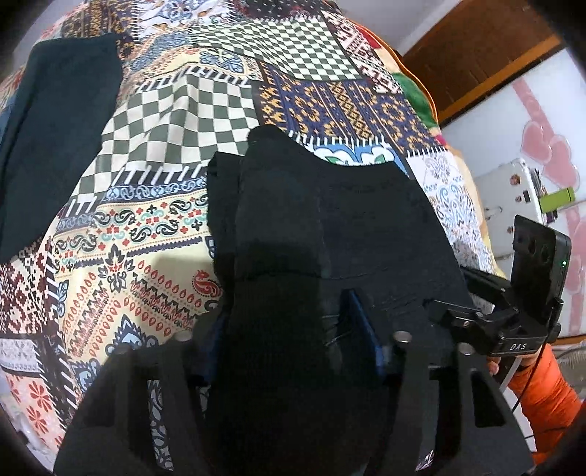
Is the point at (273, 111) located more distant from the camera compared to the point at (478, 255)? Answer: no
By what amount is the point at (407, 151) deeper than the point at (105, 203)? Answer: ~15.0 centimeters
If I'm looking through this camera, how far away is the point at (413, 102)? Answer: ~30.4 centimeters
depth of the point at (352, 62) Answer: ~29.5 centimeters
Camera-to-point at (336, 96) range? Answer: ~27.4 centimeters
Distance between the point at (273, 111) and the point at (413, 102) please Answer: ~27.6 centimeters
